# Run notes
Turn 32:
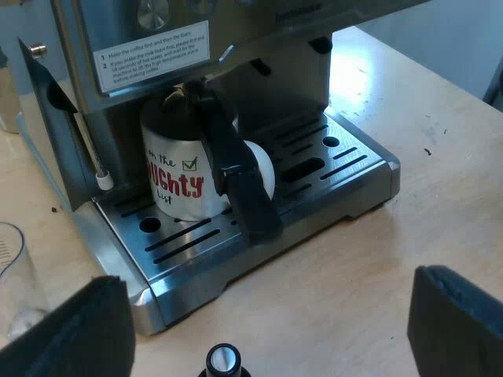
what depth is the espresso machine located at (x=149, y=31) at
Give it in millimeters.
252
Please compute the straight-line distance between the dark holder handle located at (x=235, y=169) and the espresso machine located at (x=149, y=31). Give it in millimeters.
89
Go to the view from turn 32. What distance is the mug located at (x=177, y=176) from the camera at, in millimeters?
396
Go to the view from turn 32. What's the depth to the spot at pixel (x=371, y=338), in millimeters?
427
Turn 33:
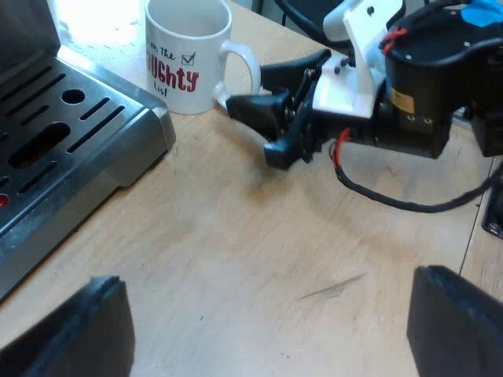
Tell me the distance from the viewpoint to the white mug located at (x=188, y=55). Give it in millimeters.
430
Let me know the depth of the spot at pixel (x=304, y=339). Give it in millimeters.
372
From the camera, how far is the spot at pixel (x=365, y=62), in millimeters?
346
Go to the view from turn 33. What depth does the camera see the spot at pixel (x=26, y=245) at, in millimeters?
331
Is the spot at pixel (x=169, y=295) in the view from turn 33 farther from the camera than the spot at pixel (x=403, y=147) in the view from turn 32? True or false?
False.
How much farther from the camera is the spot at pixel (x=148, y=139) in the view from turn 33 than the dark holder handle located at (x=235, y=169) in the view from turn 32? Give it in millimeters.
126
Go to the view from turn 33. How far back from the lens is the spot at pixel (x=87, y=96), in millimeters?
408
